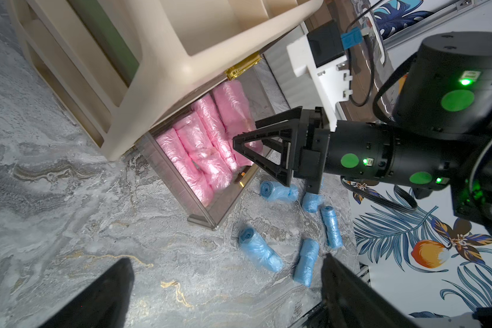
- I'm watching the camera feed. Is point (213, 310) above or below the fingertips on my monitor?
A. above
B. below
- B
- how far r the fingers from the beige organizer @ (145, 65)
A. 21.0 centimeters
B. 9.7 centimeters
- B
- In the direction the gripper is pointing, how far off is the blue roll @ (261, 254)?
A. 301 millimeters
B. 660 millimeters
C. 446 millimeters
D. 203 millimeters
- D
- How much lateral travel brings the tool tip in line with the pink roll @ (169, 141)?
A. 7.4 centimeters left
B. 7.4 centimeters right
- A
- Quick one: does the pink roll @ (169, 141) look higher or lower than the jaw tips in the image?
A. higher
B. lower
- A
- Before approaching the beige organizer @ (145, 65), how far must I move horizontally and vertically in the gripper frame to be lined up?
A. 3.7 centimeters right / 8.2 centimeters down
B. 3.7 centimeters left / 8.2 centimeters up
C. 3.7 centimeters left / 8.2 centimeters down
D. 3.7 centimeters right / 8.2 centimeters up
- B
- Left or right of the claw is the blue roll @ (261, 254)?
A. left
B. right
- B
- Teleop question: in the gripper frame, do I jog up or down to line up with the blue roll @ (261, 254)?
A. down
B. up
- A
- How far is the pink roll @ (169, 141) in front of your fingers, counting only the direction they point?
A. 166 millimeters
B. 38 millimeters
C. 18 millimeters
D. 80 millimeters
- A
